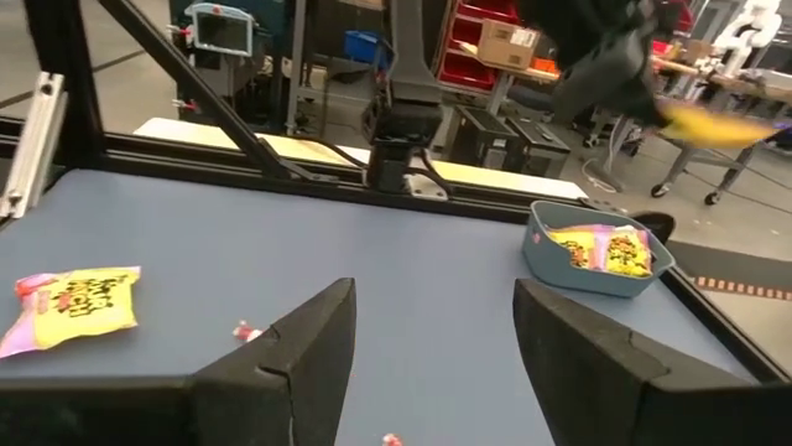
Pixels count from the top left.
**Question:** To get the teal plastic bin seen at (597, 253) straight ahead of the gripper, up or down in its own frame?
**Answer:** down

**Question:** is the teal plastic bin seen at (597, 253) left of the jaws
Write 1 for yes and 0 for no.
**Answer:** 0

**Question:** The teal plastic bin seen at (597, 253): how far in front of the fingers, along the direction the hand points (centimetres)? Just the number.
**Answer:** 30.9

